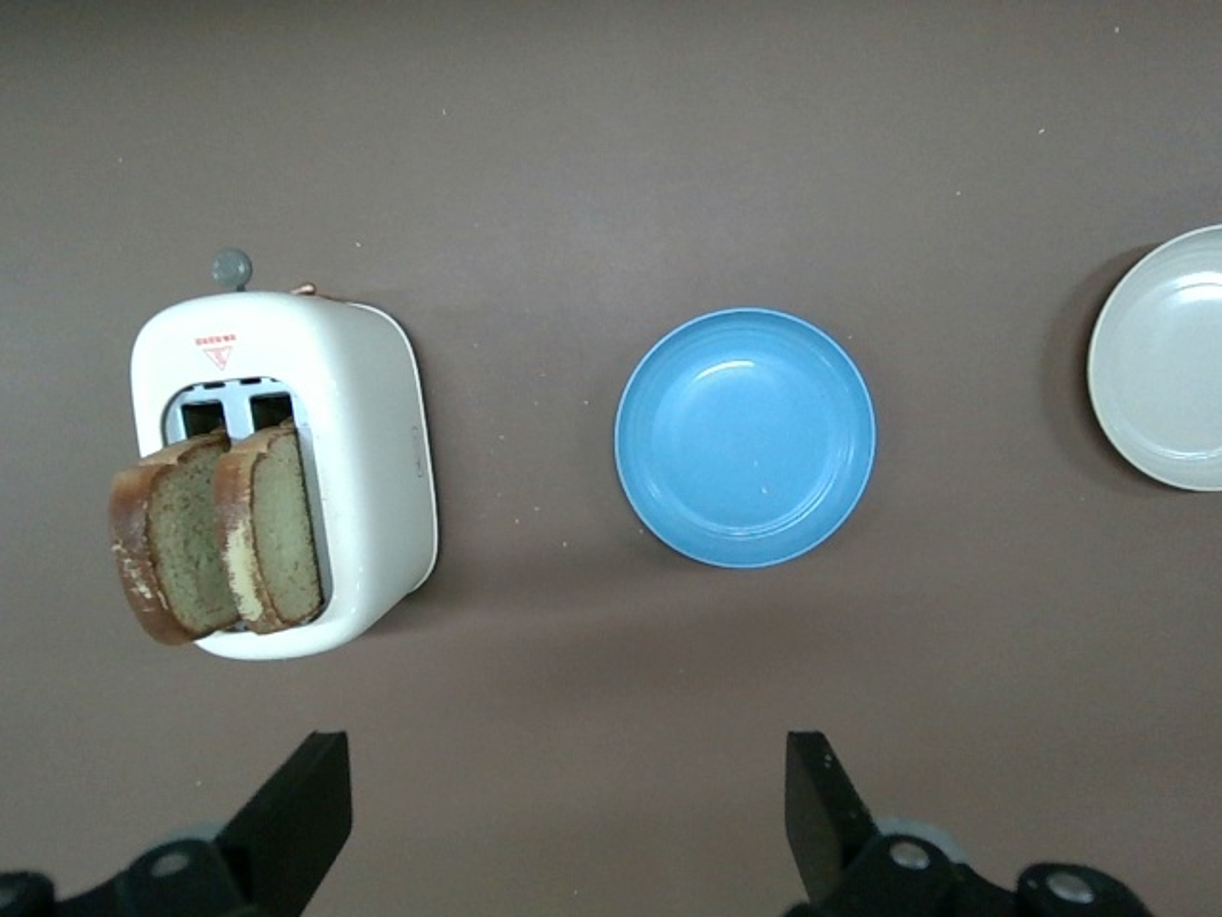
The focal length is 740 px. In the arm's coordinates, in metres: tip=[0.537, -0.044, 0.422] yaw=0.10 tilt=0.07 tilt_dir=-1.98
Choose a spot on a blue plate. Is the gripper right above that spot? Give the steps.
Blue plate: at (745, 421)
Spot straight below the gripper: (623, 467)
Error right in the picture ≈ 0.096 m
Error up in the picture ≈ 0.034 m
Picture right, in the arm's axes = (cos(yaw), sin(yaw)) = (cos(0.10), sin(0.10)) = (0.995, 0.100)
Picture up, in the arm's axes = (-sin(yaw), cos(yaw)) = (-0.100, 0.995)
Move = error right × picture right + error up × picture up = 0.096 × (0.995, 0.100) + 0.034 × (-0.100, 0.995) = (0.092, 0.043) m
New position = tip + move = (0.537, -0.044) + (0.092, 0.043) = (0.629, -0.001) m
Length of the move = √(0.092² + 0.043²) = 0.102 m
Lined up (within 0.02 m)? 0.102 ≥ 0.02, so no
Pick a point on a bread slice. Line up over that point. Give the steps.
Bread slice: at (163, 526)
Spot straight below the gripper: (623, 467)
Error right in the picture ≈ -0.228 m
Error up in the picture ≈ 0.004 m
Picture right, in the arm's axes = (cos(yaw), sin(yaw)) = (cos(0.10), sin(0.10)) = (0.995, 0.100)
Picture up, in the arm's axes = (-sin(yaw), cos(yaw)) = (-0.100, 0.995)
Move = error right × picture right + error up × picture up = -0.228 × (0.995, 0.100) + 0.004 × (-0.100, 0.995) = (-0.227, -0.019) m
New position = tip + move = (0.537, -0.044) + (-0.227, -0.019) = (0.310, -0.063) m
Length of the move = √((-0.227)² + (-0.019)²) = 0.228 m
Lined up before moving (within 0.02 m)? 0.228 ≥ 0.02, so no
